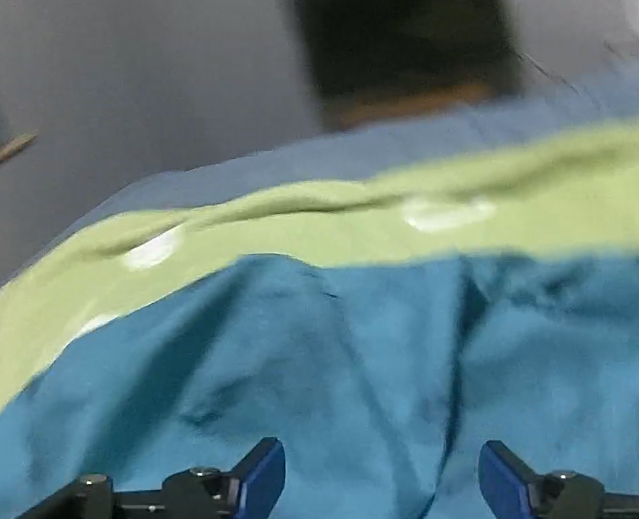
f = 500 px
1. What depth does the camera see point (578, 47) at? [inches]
61.7 inches
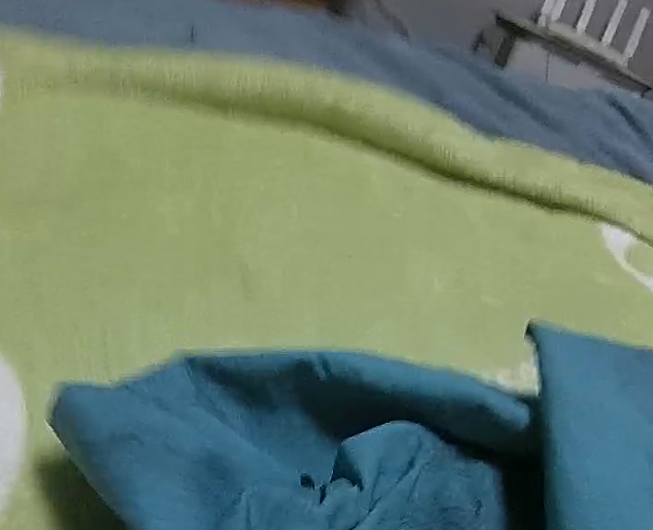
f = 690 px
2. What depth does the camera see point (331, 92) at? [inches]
15.4 inches
